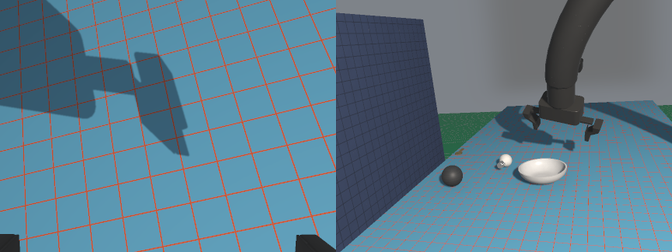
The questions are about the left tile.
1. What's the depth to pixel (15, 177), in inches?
about 8.8 in
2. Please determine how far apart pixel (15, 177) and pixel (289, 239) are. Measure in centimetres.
about 18.3 cm
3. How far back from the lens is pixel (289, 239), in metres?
about 0.181 m
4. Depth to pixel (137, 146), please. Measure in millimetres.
about 217 mm
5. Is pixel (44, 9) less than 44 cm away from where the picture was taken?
yes
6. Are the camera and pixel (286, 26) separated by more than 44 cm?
no
